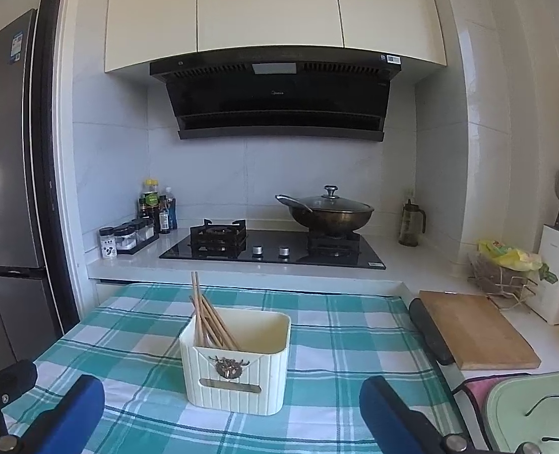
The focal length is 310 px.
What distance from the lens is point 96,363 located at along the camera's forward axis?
502 millimetres

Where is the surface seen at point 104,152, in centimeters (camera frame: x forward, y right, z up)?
(103.4, -64.9, 31.3)

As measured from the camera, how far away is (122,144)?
3.807ft

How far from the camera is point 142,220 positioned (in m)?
1.178

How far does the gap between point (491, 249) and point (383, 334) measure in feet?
1.604

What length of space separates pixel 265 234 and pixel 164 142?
67.2 centimetres

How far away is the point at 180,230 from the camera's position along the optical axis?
54.84 inches

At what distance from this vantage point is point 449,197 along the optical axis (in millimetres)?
1001

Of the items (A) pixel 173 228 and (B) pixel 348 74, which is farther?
(A) pixel 173 228

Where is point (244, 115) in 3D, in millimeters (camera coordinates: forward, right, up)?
(1243, -130, 473)

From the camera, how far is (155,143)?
4.603 ft

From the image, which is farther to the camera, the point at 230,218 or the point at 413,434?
the point at 230,218

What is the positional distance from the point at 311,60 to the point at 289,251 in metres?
0.664

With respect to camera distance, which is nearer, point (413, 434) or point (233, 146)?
point (413, 434)

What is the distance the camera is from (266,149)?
4.559 feet

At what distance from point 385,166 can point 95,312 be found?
1.291 metres

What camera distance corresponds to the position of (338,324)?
71.9 cm

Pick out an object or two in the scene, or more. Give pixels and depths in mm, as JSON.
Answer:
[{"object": "cream ribbed utensil holder", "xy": [239, 365], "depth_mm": 400}, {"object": "wooden cutting board", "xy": [476, 334], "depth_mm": 522}, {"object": "wok", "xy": [329, 216], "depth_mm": 1018}, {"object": "gas hob", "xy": [271, 249], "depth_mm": 1119}]
